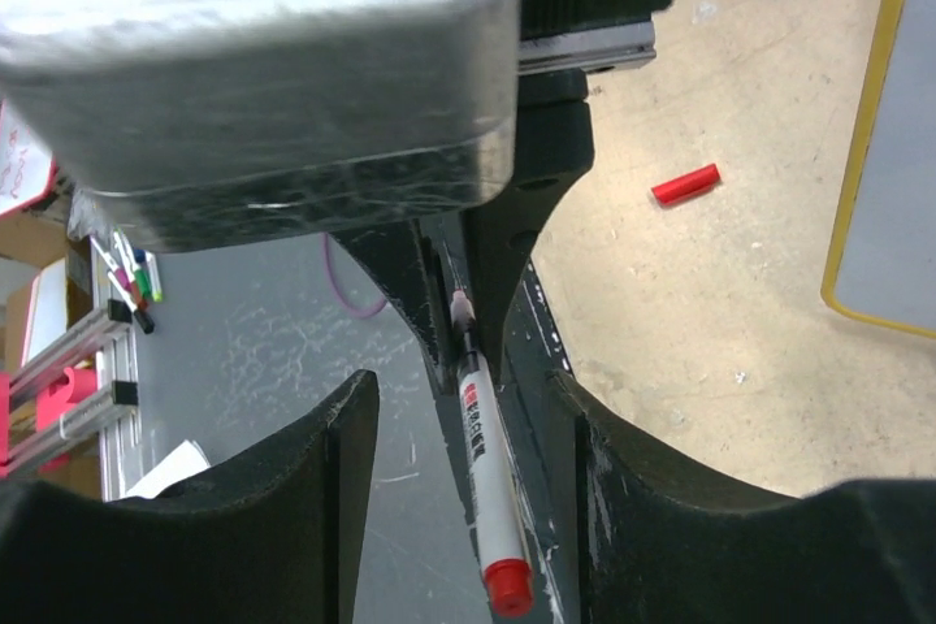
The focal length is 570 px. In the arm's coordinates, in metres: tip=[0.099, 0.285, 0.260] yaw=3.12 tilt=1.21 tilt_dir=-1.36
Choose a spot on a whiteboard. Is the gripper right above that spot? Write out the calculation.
Whiteboard: pixel (917, 259)
Going straight down, the gripper lands at: (474, 423)
Offset right in the image ≈ 0.131 m
Offset up in the image ≈ 0.080 m
Image right, in the arm's axes = (cos(yaw), sin(yaw)) = (cos(3.12), sin(3.12)) = (-1.000, 0.022)
Image up, in the arm's axes = (-sin(yaw), cos(yaw)) = (-0.022, -1.000)
Move = offset right × image right + offset up × image up = 0.131 × (-1.000, 0.022) + 0.080 × (-0.022, -1.000) = (-0.133, -0.077) m
New position = tip + move = (0.099, 0.285) + (-0.133, -0.077) = (-0.034, 0.208) m
Distance to move = √((-0.133)² + (-0.077)²) = 0.154 m
Lined up (within 0.02 m)? 0.154 ≥ 0.02, so no
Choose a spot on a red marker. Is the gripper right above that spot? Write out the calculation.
Red marker: pixel (692, 185)
Going straight down, the gripper lands at: (474, 423)
Offset right in the image ≈ 0.039 m
Offset up in the image ≈ 0.175 m
Image right, in the arm's axes = (cos(yaw), sin(yaw)) = (cos(3.12), sin(3.12)) = (-1.000, 0.022)
Image up, in the arm's axes = (-sin(yaw), cos(yaw)) = (-0.022, -1.000)
Move = offset right × image right + offset up × image up = 0.039 × (-1.000, 0.022) + 0.175 × (-0.022, -1.000) = (-0.043, -0.174) m
New position = tip + move = (0.099, 0.285) + (-0.043, -0.174) = (0.056, 0.111) m
Distance to move = √((-0.043)² + (-0.174)²) = 0.179 m
Lined up (within 0.02 m)? 0.179 ≥ 0.02, so no
